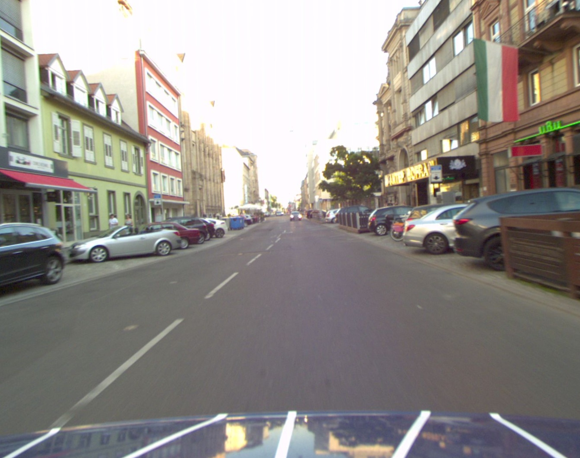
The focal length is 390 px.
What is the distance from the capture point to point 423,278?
357 inches

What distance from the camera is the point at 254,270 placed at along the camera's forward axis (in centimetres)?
1137

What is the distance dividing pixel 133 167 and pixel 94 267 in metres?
17.8

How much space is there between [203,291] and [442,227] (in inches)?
279

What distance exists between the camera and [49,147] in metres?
19.8

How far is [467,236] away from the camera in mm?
8456

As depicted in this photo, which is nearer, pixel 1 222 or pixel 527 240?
pixel 527 240

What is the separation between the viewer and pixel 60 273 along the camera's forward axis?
35.2 feet

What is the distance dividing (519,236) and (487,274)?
2169 millimetres

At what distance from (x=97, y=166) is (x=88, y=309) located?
19508 millimetres

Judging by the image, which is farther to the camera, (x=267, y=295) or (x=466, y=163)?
(x=466, y=163)

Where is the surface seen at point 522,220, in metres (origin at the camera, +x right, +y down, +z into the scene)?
(4.74, -0.17, 8.01)

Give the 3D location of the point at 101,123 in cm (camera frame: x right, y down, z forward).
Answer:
(-1228, -691, 2546)

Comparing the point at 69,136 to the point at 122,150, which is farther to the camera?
the point at 122,150

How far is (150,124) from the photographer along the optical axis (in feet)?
112

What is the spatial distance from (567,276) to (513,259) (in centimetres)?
142

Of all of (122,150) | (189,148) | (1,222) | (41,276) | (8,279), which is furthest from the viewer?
(189,148)

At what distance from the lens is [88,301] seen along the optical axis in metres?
8.64

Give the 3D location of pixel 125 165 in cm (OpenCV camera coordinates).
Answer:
(-1215, -473, 2911)

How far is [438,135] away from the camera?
28951mm

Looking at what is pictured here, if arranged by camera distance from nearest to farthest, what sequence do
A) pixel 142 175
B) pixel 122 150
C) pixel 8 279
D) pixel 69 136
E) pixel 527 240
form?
pixel 527 240 < pixel 8 279 < pixel 69 136 < pixel 122 150 < pixel 142 175

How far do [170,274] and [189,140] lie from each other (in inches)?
1564

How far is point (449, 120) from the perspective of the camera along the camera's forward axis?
87.1 ft
